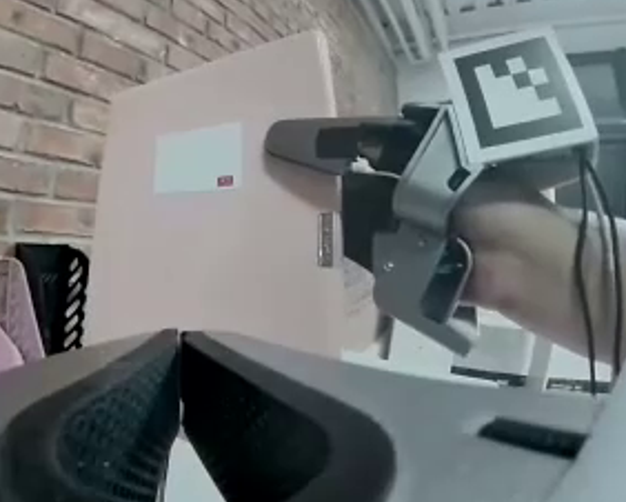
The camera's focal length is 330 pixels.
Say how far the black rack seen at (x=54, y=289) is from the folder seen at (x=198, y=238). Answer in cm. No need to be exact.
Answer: Approximately 31 cm.
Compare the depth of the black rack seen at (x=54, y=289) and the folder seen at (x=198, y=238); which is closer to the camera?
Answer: The folder.
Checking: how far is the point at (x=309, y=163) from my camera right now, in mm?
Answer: Approximately 213 mm.
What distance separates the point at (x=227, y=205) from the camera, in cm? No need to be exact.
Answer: Approximately 24 cm.
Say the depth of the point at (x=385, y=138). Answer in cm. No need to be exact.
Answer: Approximately 19 cm.
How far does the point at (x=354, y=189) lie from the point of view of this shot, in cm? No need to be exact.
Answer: Approximately 21 cm.
